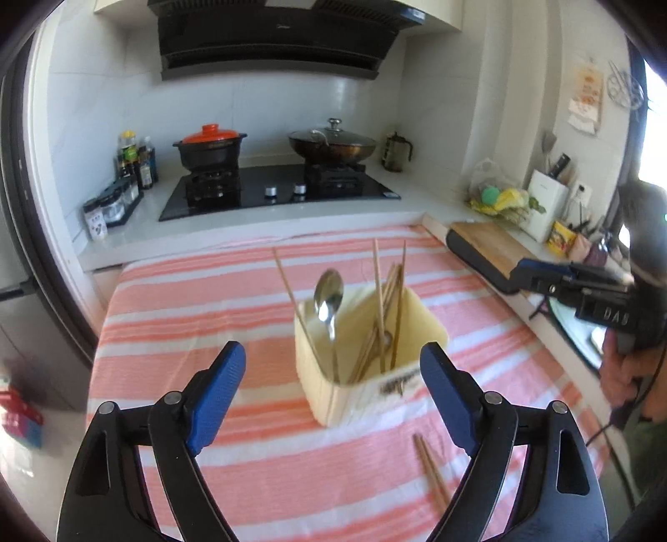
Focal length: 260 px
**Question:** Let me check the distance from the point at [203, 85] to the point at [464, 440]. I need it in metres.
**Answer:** 1.188 metres.

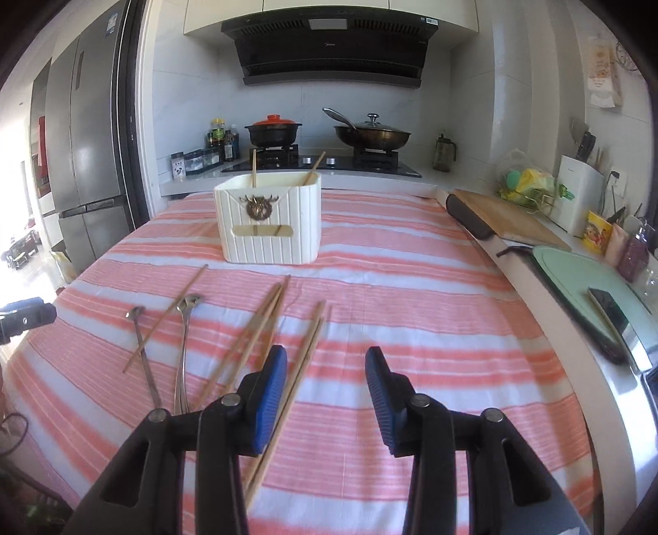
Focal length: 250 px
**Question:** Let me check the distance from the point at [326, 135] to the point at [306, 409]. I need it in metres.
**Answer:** 1.311 metres.

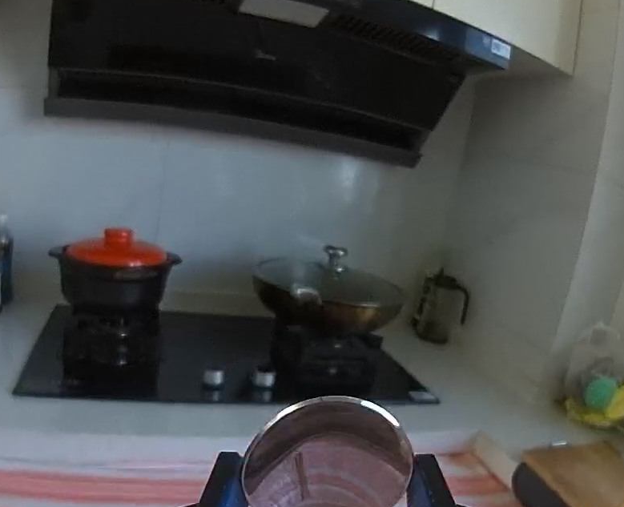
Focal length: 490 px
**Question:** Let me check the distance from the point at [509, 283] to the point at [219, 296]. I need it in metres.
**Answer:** 0.703 metres.

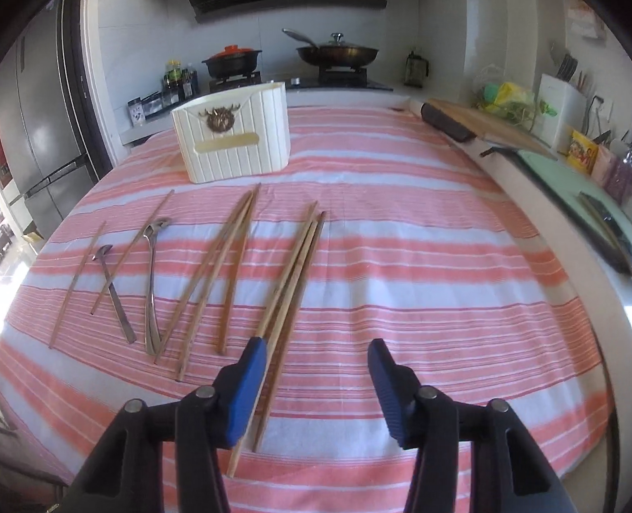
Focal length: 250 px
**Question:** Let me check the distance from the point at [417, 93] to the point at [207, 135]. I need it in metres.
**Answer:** 0.831 metres.

